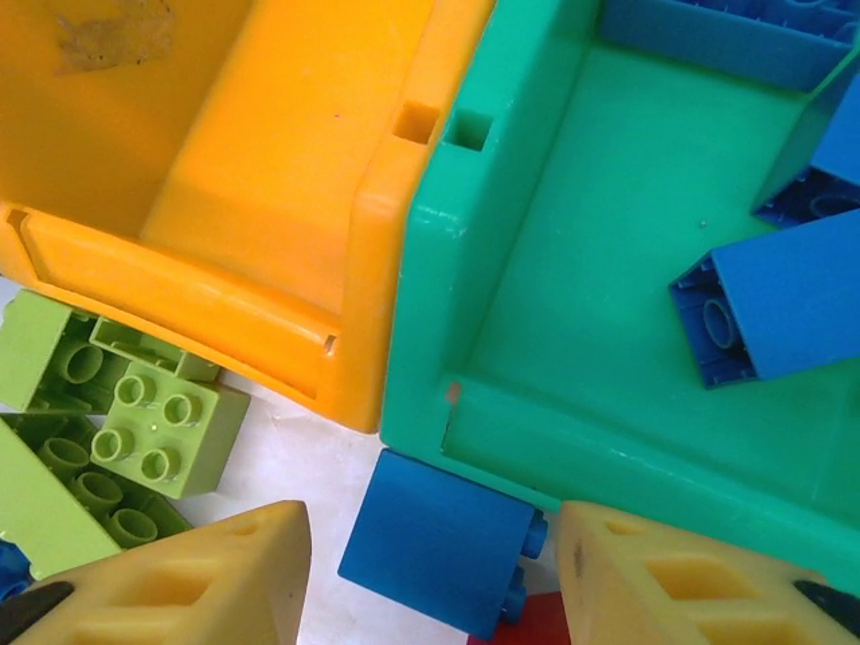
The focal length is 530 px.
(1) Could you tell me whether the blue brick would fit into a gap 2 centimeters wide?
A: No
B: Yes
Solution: A
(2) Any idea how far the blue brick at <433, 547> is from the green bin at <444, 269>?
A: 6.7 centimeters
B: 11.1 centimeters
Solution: A
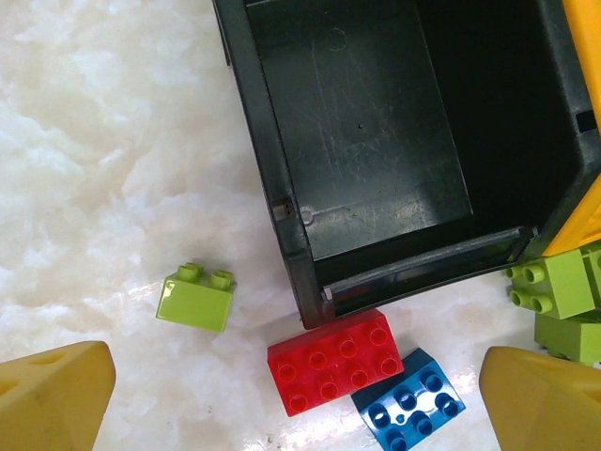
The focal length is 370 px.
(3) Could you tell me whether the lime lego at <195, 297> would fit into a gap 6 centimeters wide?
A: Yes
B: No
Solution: A
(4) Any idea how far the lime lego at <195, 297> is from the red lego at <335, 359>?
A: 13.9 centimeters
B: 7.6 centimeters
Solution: B
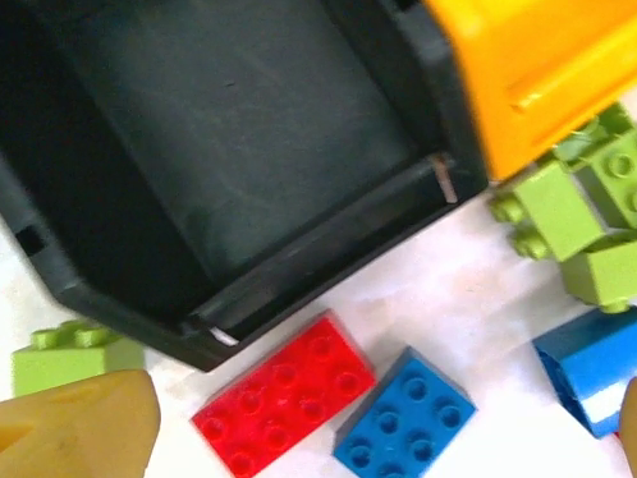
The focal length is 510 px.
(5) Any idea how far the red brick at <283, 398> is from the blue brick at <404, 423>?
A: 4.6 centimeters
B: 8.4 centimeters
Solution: A
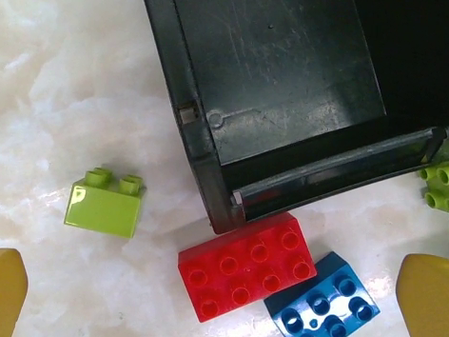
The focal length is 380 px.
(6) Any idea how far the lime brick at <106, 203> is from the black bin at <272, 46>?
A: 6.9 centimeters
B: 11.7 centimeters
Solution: B
